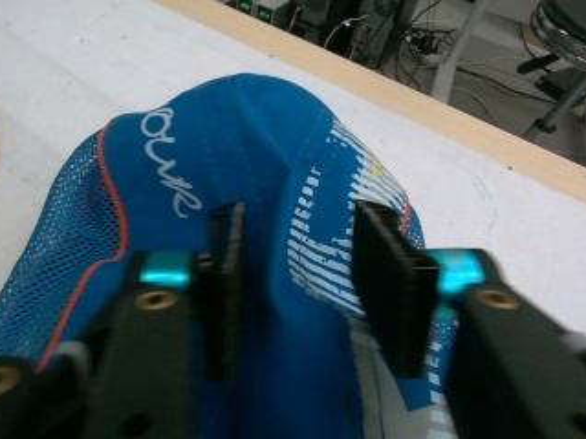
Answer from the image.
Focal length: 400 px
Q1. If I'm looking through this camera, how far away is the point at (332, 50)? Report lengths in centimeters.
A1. It's roughly 156.9 centimeters from the lens.

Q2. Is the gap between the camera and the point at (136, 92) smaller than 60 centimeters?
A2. Yes

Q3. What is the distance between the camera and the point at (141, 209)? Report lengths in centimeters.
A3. The camera is 13.7 centimeters from the point at (141, 209).

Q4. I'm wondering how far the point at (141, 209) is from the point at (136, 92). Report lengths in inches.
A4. I get 6.5 inches.

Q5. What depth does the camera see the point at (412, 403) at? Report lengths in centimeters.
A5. 9.8 centimeters.

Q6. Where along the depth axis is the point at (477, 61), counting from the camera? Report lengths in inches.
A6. It's about 75.4 inches away.

